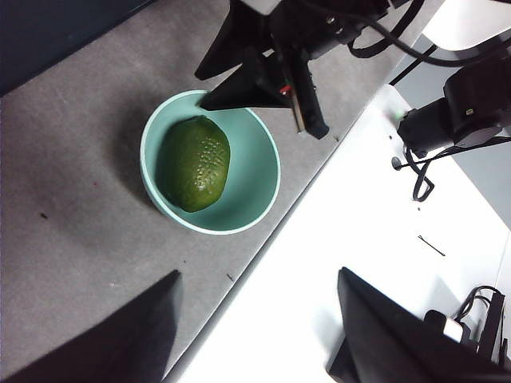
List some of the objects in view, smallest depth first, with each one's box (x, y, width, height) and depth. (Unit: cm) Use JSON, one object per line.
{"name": "green avocado", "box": [160, 116, 70, 96], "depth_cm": 28.4}
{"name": "mint green bowl", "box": [141, 90, 139, 145], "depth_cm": 32.8}

